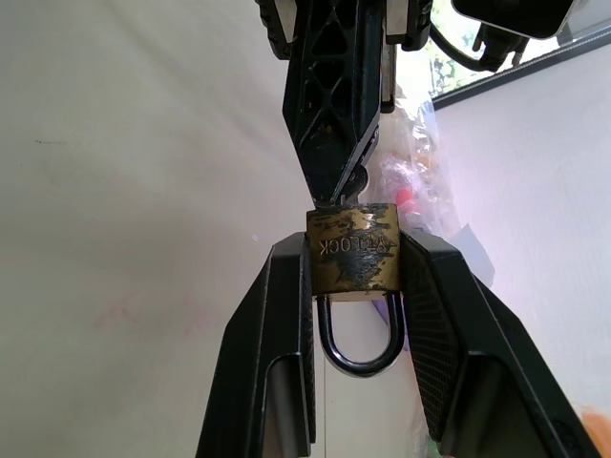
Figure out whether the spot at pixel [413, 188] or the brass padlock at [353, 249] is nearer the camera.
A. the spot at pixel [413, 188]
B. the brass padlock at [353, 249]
B
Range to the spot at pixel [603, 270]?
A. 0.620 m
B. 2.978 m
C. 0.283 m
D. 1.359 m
A
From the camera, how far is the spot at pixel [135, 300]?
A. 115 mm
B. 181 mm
B
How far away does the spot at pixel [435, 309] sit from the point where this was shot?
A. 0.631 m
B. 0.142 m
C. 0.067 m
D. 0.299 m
C
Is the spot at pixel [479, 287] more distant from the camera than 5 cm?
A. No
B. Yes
B
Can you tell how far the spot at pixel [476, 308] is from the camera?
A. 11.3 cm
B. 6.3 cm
B
